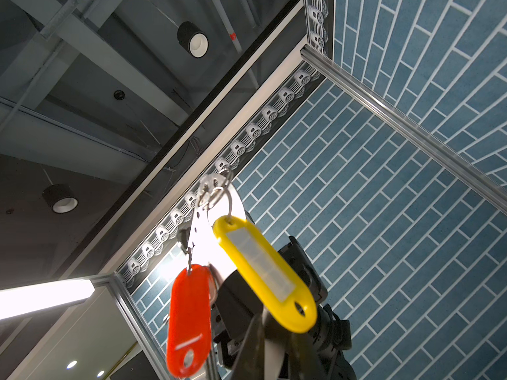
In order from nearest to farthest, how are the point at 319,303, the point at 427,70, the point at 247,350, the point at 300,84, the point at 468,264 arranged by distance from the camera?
the point at 247,350 < the point at 319,303 < the point at 427,70 < the point at 468,264 < the point at 300,84

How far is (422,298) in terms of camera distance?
53.9 cm

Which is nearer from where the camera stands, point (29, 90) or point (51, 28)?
point (51, 28)

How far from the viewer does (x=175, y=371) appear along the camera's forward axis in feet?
0.379

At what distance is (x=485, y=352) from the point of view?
47.6cm

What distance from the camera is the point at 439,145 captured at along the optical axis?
22.52 inches

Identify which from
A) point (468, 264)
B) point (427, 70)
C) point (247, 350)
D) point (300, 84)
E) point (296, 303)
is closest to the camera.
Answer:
point (247, 350)

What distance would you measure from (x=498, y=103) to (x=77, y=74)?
8.190ft

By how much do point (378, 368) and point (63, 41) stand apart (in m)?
2.186

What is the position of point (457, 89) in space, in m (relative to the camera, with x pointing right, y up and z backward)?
(0.425, 0.197, -0.431)

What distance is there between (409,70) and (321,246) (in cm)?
47.2

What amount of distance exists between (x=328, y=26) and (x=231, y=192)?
672 mm

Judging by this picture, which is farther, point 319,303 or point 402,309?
point 402,309

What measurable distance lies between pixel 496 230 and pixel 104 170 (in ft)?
8.505

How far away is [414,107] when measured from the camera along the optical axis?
22.08 inches

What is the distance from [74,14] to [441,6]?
1.869 meters

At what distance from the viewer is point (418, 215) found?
576 mm

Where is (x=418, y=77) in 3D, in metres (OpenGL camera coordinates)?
(0.383, 0.244, -0.487)

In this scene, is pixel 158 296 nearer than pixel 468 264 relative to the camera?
No

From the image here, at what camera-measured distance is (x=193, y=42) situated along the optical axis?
5.145 ft

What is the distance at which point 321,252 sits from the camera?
0.639 metres

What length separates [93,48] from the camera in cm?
156.6

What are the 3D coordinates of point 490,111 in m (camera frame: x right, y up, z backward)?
(0.474, 0.147, -0.405)
